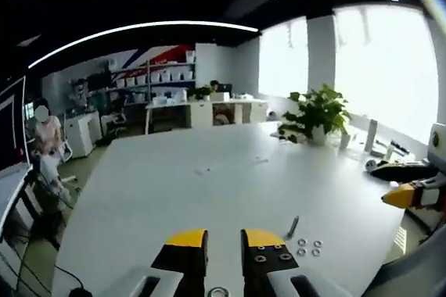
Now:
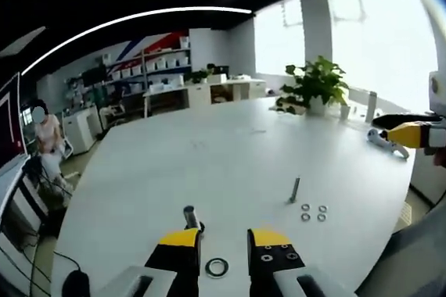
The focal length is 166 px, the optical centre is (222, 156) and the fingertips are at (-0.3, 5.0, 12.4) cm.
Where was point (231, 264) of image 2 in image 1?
[230, 292]
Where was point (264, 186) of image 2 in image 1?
[264, 220]
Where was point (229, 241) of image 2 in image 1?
[229, 270]
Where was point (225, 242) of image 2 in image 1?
[226, 271]
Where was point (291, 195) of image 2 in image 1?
[289, 231]
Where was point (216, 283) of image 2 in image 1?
out of view
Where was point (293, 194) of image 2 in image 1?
[291, 230]
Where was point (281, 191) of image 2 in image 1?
[280, 226]
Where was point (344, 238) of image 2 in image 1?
[335, 271]
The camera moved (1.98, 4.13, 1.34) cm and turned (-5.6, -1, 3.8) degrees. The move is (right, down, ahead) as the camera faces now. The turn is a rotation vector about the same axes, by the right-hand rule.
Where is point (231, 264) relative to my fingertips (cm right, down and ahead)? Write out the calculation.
In image 1: (230, 292)
Lens distortion: too large to triangulate
Depth ≈ 21.1 cm
Right of the camera ≈ 1.3 cm
Down from the camera ≈ 16.2 cm
Offset = (right, down, depth) - fingertips = (1.3, 16.2, 21.1) - (-0.3, 5.0, 12.4) = (1.6, 11.2, 8.7) cm
If I closed now, would that point be between the fingertips? no
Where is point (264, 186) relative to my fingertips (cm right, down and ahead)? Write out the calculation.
In image 1: (264, 220)
Lens distortion: too large to triangulate
Depth ≈ 36.3 cm
Right of the camera ≈ 9.6 cm
Down from the camera ≈ 6.7 cm
Offset = (right, down, depth) - fingertips = (9.6, 6.7, 36.3) - (-0.3, 5.0, 12.4) = (9.9, 1.7, 23.9) cm
If I closed now, would that point be between the fingertips? no
